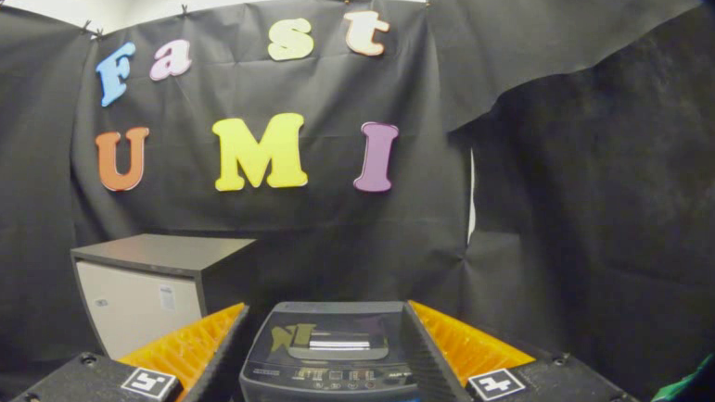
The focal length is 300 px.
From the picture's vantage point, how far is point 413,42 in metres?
1.089

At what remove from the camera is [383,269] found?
1150mm

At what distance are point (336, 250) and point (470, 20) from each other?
1.040 meters

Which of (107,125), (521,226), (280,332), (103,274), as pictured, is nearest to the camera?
(103,274)

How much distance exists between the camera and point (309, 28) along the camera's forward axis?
104.8cm

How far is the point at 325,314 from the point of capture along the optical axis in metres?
0.710

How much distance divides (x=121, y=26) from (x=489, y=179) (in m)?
2.048

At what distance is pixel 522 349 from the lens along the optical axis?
69.8 centimetres

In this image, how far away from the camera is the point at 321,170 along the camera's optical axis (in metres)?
1.087

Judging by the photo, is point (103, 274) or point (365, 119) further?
point (365, 119)

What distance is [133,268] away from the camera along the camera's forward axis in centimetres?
44.1

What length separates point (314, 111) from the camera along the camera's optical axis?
3.481 ft

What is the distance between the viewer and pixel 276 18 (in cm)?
103.3

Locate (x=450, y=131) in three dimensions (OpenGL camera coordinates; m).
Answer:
(0.344, 0.286, -1.033)

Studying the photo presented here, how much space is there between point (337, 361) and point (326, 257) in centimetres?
64.2

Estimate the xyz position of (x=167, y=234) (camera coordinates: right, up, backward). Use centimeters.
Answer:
(-79.6, -17.2, -106.9)

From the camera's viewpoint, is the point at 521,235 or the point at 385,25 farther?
the point at 385,25

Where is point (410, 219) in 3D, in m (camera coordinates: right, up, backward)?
(0.199, -0.078, -1.112)

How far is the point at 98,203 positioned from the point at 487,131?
168.5 cm

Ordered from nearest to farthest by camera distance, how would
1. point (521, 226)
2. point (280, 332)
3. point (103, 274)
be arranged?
1. point (103, 274)
2. point (280, 332)
3. point (521, 226)

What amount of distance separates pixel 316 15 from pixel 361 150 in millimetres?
739

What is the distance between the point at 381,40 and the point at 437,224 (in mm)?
891

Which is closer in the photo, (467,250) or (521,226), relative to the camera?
(521,226)
